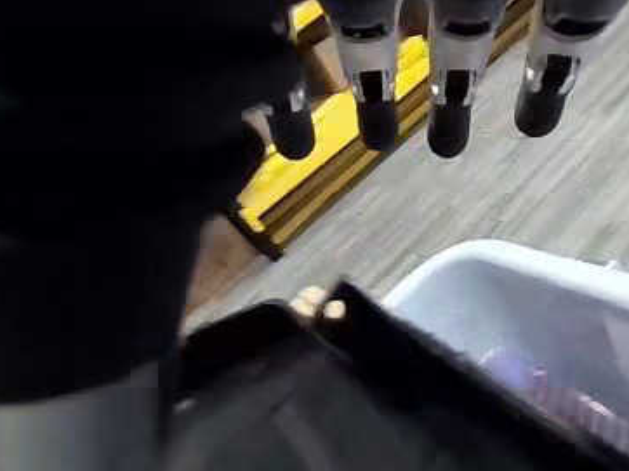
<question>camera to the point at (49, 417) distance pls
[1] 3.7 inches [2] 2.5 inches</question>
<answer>1</answer>
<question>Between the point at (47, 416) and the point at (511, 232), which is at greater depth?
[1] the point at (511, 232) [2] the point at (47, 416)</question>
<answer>1</answer>
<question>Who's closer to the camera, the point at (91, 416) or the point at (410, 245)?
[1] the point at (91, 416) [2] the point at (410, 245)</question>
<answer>1</answer>
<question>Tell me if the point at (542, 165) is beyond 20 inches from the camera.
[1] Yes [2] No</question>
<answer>1</answer>
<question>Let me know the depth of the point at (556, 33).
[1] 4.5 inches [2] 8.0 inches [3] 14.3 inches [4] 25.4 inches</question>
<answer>1</answer>
